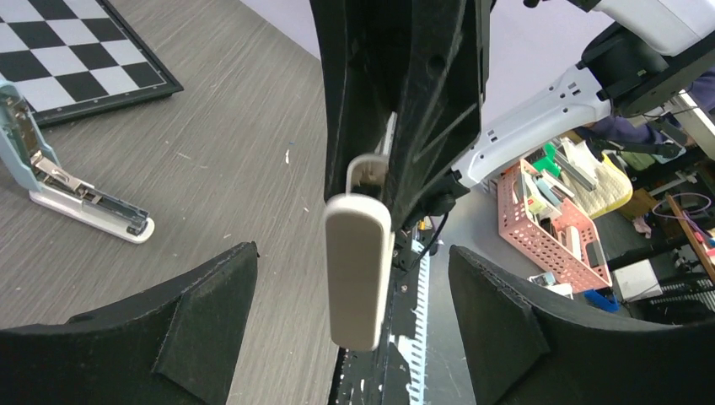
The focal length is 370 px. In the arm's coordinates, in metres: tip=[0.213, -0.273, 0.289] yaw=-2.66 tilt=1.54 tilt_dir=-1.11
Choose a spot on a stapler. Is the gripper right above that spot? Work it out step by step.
Stapler: at (63, 193)
Where the gripper would land: (338, 259)
Offset right in the image ≈ -0.152 m
Offset up in the image ≈ 0.127 m
Image right, in the arm's axes = (cos(yaw), sin(yaw)) = (cos(-2.66), sin(-2.66)) = (-0.886, -0.463)
Image up, in the arm's axes = (-sin(yaw), cos(yaw)) = (0.463, -0.886)
Move = offset right × image right + offset up × image up = -0.152 × (-0.886, -0.463) + 0.127 × (0.463, -0.886) = (0.193, -0.042) m
Target = tip + move = (0.213, -0.273) + (0.193, -0.042) = (0.406, -0.315) m
Length of the move = √(0.193² + (-0.042)²) = 0.198 m
Lined up (within 0.02 m)? 0.198 ≥ 0.02, so no
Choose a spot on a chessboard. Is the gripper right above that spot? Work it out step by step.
Chessboard: at (83, 67)
Where the gripper would land: (338, 259)
Offset right in the image ≈ -0.201 m
Offset up in the image ≈ 0.283 m
Image right, in the arm's axes = (cos(yaw), sin(yaw)) = (cos(-2.66), sin(-2.66)) = (-0.886, -0.463)
Image up, in the arm's axes = (-sin(yaw), cos(yaw)) = (0.463, -0.886)
Move = offset right × image right + offset up × image up = -0.201 × (-0.886, -0.463) + 0.283 × (0.463, -0.886) = (0.309, -0.158) m
Target = tip + move = (0.213, -0.273) + (0.309, -0.158) = (0.522, -0.431) m
Length of the move = √(0.309² + (-0.158)²) = 0.347 m
Lined up (within 0.02 m)? 0.347 ≥ 0.02, so no
